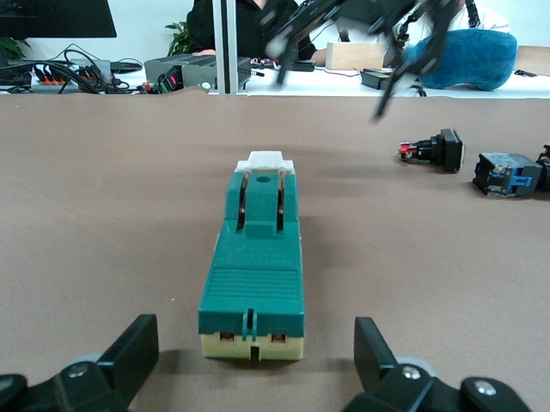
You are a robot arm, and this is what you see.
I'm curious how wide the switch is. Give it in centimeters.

about 4.3 cm

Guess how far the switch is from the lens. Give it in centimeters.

about 15.6 cm

